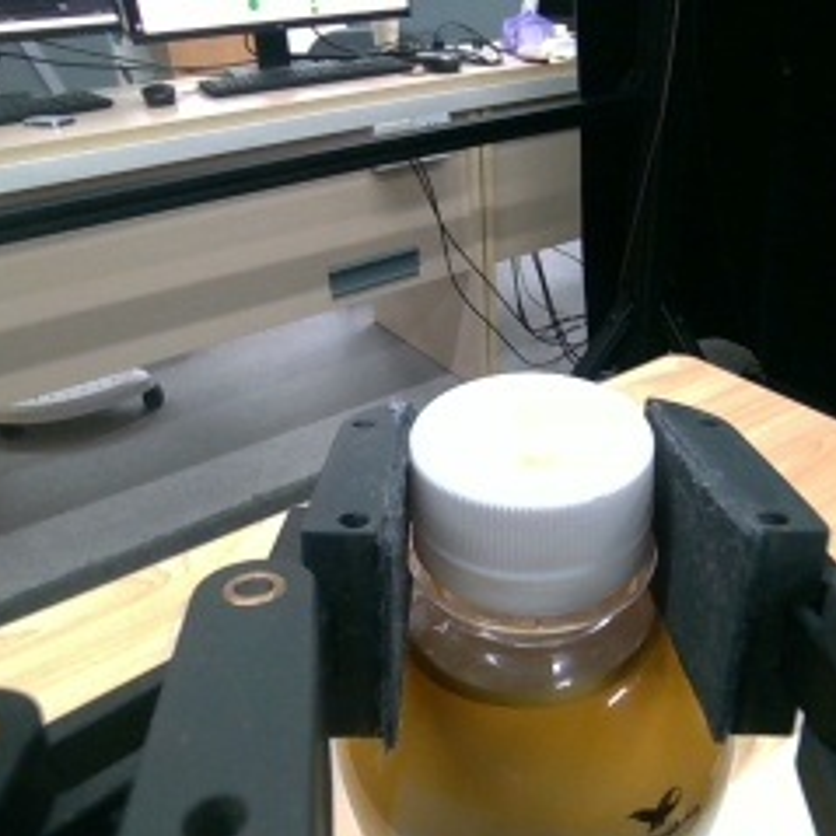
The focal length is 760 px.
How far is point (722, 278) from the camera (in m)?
1.655
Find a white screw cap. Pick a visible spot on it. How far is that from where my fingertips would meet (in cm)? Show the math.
Where the fingertips would meet: pixel (513, 470), depth ≈ 11.4 cm
White screw cap: pixel (533, 442), depth ≈ 9.1 cm
Forward = object depth − fingertip depth = 9.1 − 11.4 = -2.3 cm
Right of the fingertips ≈ 0.0 cm
Down from the fingertips ≈ -0.5 cm
Distance = √(forward² + right² + down²) = √((-2.3)² + 0.0² + (-0.5)²) = 2.4 cm
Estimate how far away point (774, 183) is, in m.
1.504
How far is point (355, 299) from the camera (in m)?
1.610
